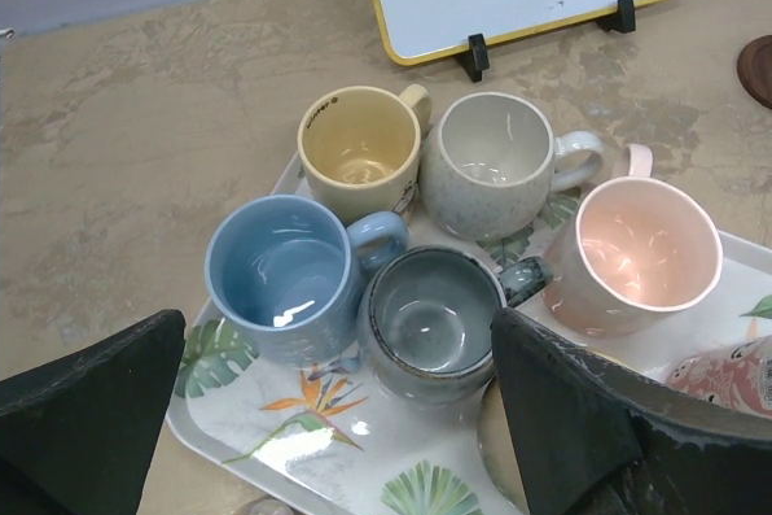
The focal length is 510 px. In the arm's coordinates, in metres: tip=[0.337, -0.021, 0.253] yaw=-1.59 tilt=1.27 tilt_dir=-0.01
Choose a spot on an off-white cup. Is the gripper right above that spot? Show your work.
Off-white cup: at (359, 135)
Spot straight below the gripper: (365, 409)
Offset right in the picture ≈ -0.001 m
Offset up in the picture ≈ 0.186 m
Picture right, in the arm's axes = (cos(yaw), sin(yaw)) = (cos(-1.59), sin(-1.59)) = (-0.019, -1.000)
Picture up, in the arm's axes = (-sin(yaw), cos(yaw)) = (1.000, -0.019)
Move = offset right × picture right + offset up × picture up = -0.001 × (-0.019, -1.000) + 0.186 × (1.000, -0.019) = (0.186, -0.003) m
New position = tip + move = (0.337, -0.021) + (0.186, -0.003) = (0.523, -0.024) m
Distance to move = √(0.186² + (-0.003)²) = 0.186 m
Lined up (within 0.02 m)? 0.186 ≥ 0.02, so no
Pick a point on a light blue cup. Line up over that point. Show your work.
Light blue cup: at (286, 270)
Spot straight below the gripper: (365, 409)
Offset right in the picture ≈ -0.057 m
Offset up in the picture ≈ 0.098 m
Picture right, in the arm's axes = (cos(yaw), sin(yaw)) = (cos(-1.59), sin(-1.59)) = (-0.019, -1.000)
Picture up, in the arm's axes = (-sin(yaw), cos(yaw)) = (1.000, -0.019)
Move = offset right × picture right + offset up × picture up = -0.057 × (-0.019, -1.000) + 0.098 × (1.000, -0.019) = (0.099, 0.055) m
New position = tip + move = (0.337, -0.021) + (0.099, 0.055) = (0.436, 0.034) m
Distance to move = √(0.099² + 0.055²) = 0.113 m
Already lined up (within 0.02 m)? 0.113 ≥ 0.02, so no
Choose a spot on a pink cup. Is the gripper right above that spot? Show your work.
Pink cup: at (637, 257)
Spot straight below the gripper: (365, 409)
Offset right in the picture ≈ 0.195 m
Offset up in the picture ≈ 0.096 m
Picture right, in the arm's axes = (cos(yaw), sin(yaw)) = (cos(-1.59), sin(-1.59)) = (-0.019, -1.000)
Picture up, in the arm's axes = (-sin(yaw), cos(yaw)) = (1.000, -0.019)
Move = offset right × picture right + offset up × picture up = 0.195 × (-0.019, -1.000) + 0.096 × (1.000, -0.019) = (0.092, -0.197) m
New position = tip + move = (0.337, -0.021) + (0.092, -0.197) = (0.429, -0.218) m
Distance to move = √(0.092² + (-0.197)²) = 0.217 m
Lined up (within 0.02 m)? 0.217 ≥ 0.02, so no
